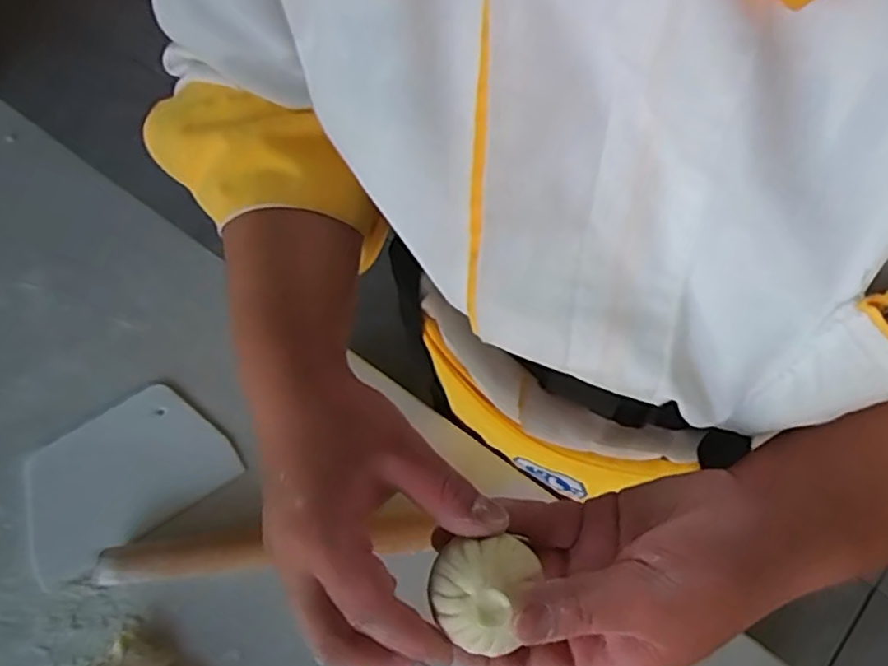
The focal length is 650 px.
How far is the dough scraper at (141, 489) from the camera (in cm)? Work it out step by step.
Edges: (32, 567), (229, 439)
True span: about 17.4 cm
Apparent span = sqrt((229 - 32)^2 + (567 - 439)^2) = 235 px
Depth = focal length * true span / apparent span = 650 * 17.4 / 235 = 48.1 cm
